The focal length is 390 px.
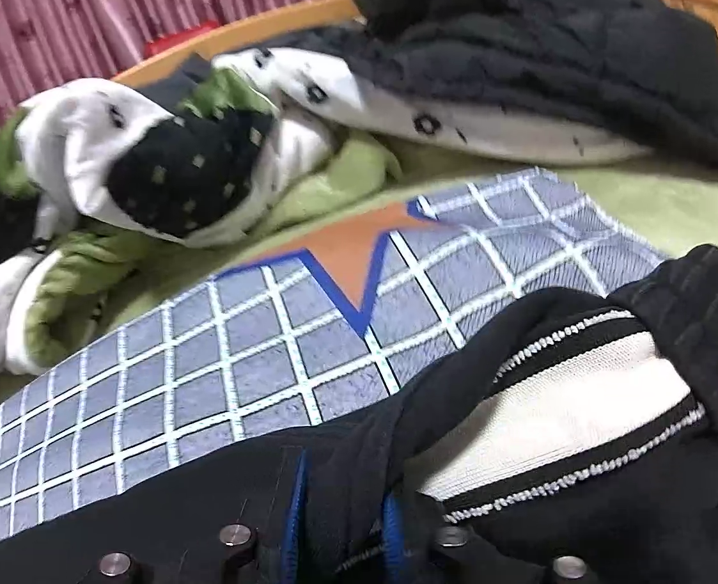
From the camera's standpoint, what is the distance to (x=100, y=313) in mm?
333

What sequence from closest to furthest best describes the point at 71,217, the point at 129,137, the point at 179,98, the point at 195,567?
the point at 195,567, the point at 129,137, the point at 71,217, the point at 179,98

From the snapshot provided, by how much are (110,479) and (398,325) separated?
0.194 metres

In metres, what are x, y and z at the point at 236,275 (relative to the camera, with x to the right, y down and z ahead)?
(-0.088, -0.014, 0.278)

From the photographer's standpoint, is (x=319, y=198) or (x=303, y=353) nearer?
(x=303, y=353)

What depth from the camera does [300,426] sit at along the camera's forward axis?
17.0 centimetres

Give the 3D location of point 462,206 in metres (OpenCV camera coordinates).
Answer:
(0.078, -0.066, 0.287)

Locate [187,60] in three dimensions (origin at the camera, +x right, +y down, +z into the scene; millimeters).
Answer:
(-247, -365, 485)

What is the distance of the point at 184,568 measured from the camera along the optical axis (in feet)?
0.187

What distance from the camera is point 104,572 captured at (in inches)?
2.03

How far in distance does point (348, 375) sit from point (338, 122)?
295 mm

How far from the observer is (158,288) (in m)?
0.355

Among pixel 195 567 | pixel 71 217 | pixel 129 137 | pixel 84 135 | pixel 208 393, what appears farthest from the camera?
pixel 71 217

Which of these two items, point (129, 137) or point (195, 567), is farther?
point (129, 137)

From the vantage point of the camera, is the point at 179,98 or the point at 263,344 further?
the point at 179,98

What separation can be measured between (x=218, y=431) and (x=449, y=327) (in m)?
0.137

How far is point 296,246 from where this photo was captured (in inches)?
10.94

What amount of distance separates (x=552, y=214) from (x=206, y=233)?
0.966 feet

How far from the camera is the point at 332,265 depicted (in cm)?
25.5

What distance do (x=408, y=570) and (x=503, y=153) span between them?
15.11 inches

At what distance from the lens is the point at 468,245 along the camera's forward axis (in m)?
0.227

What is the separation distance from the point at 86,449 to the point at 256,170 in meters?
0.277

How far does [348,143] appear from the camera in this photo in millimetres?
408
